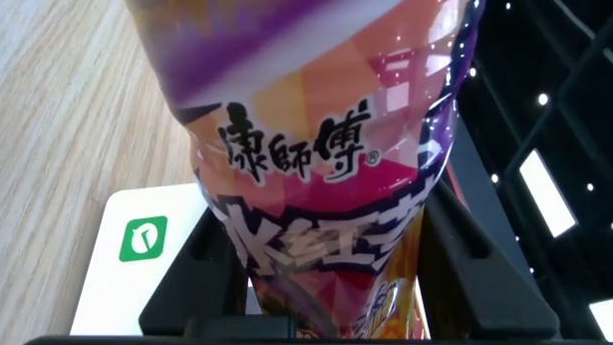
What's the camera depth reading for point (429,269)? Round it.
About 9 cm.
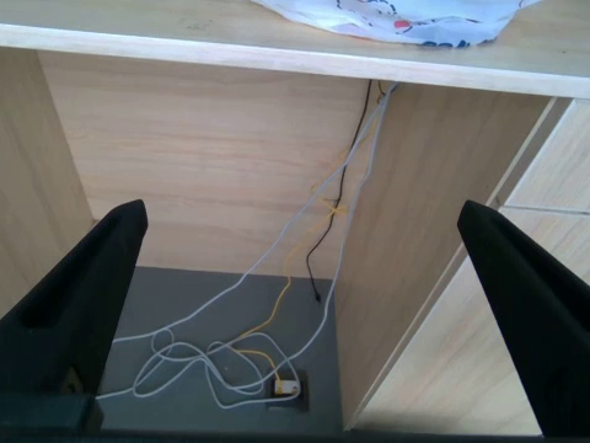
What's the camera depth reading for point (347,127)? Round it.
About 94 cm.
